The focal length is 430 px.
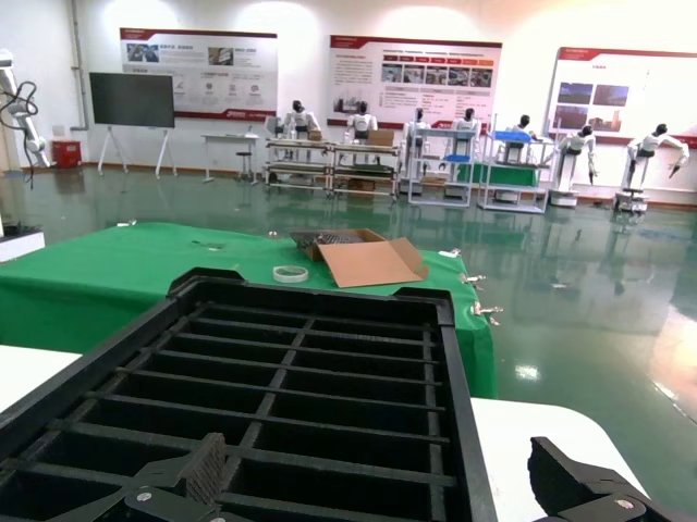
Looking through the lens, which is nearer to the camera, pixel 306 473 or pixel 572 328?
pixel 306 473

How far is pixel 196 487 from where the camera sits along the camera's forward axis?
122 mm

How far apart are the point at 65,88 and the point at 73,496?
776.3 centimetres

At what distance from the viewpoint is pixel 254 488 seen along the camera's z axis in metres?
0.292

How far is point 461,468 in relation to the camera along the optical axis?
27.7 centimetres

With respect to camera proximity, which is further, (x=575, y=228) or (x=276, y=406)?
(x=575, y=228)

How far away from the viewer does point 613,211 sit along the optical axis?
6042 millimetres

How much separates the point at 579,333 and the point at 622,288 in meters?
1.100

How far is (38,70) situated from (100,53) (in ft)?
2.830

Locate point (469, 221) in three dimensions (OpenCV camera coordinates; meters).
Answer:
(1.439, -0.515, 5.161)

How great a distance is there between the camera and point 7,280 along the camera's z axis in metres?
0.837

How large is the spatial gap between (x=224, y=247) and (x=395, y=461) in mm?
885

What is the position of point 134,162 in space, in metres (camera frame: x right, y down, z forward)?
(-3.416, -1.602, 6.696)

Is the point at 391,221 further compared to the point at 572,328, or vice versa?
the point at 391,221

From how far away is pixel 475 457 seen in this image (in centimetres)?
28.0

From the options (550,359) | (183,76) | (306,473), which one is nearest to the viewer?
(306,473)

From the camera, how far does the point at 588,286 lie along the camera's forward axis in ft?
11.181

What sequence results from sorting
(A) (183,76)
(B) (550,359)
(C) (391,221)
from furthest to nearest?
(A) (183,76)
(C) (391,221)
(B) (550,359)

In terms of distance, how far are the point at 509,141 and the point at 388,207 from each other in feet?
5.816

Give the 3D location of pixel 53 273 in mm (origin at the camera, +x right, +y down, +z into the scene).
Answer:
(-599, 20, 853)

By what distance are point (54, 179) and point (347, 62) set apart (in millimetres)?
4397

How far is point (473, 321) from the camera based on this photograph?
75.4cm

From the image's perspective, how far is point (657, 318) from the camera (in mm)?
2953
